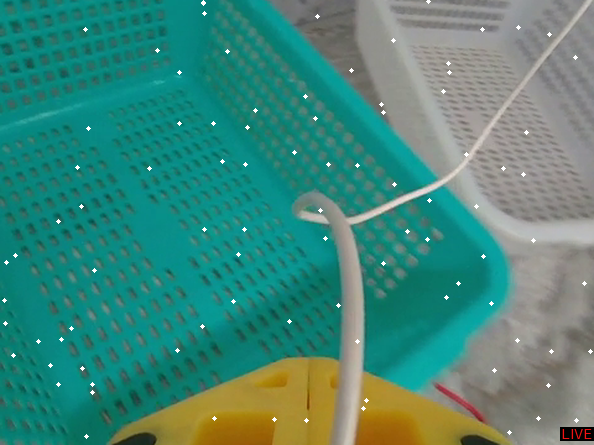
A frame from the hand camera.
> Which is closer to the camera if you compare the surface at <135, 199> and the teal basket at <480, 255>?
teal basket at <480, 255>
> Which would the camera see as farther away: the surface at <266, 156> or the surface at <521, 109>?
surface at <521, 109>
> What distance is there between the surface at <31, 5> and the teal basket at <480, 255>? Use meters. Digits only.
0.335
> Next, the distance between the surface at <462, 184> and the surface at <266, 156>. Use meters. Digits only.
0.159
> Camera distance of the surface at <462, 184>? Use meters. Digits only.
0.290
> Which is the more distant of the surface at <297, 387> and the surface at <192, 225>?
surface at <192, 225>
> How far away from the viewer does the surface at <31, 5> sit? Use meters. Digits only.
0.327
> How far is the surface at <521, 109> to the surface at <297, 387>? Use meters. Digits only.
0.511
